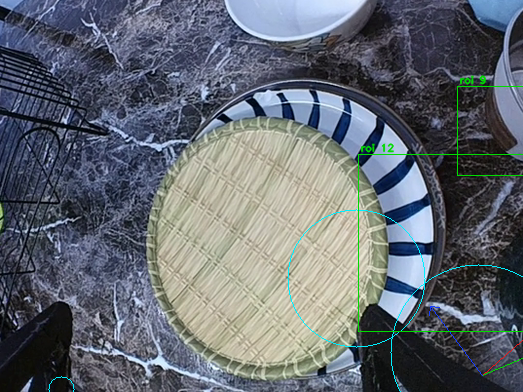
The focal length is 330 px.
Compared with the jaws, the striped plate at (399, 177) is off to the right.
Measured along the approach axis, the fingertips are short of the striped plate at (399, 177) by 0.097 m.
